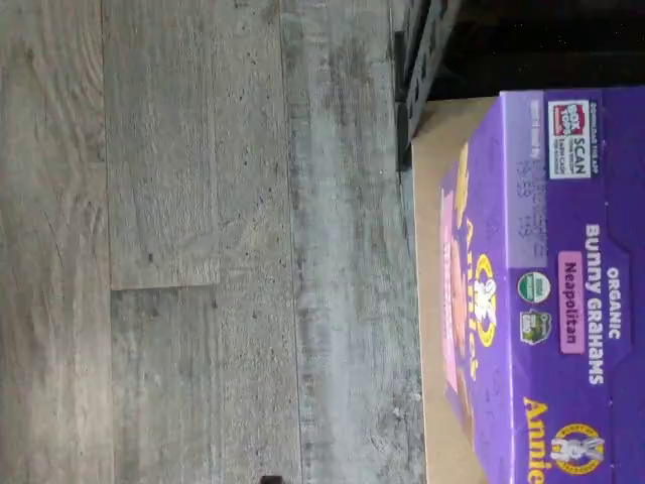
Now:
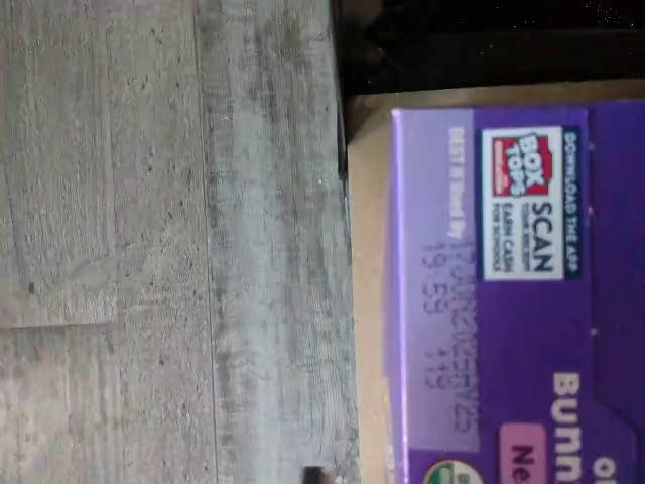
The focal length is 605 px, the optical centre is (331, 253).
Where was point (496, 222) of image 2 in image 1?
[556, 148]
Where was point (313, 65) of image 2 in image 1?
[375, 80]
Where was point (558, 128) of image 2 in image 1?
[587, 100]
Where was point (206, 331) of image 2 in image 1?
[289, 291]
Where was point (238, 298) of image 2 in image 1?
[315, 266]
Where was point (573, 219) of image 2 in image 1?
[595, 146]
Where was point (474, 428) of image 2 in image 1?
[544, 254]
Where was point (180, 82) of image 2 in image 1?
[270, 94]
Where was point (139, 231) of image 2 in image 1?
[237, 212]
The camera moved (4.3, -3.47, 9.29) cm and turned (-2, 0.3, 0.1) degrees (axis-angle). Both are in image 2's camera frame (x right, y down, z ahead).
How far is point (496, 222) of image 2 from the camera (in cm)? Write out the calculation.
Same point in image 1: (556, 148)
Lens distortion: small
With the camera's turn undone = (556, 148) rotated by (2, -0.3, -0.1) degrees = (554, 126)
Shift in y = 126 − 222 = -96 px
Pixels from centre = 126 − 253 = -127 px
Depth = (focal length × move down − pixels from centre × move ahead) / shift = (605 × (-3.47) − (-127) × 9.29) / (-96) = (-2099.35 − (-1179.83)) / (-96) = -919.52 / (-96) = 9.6 cm
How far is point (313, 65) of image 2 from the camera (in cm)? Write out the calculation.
Same point in image 1: (375, 80)
Lens distortion: small
With the camera's turn undone = (375, 80) rotated by (2, -0.3, -0.1) degrees = (372, 57)
Shift in x = 372 − 313 = 59 px
Pixels from centre = 372 − 331 = 41 px
Depth = (focal length × move right − pixels from centre × move ahead) / shift = (605 × 4.3 − 41 × 9.29) / 59 = (2601.5 − 380.89) / 59 = 2220.61 / 59 = 37.6 cm
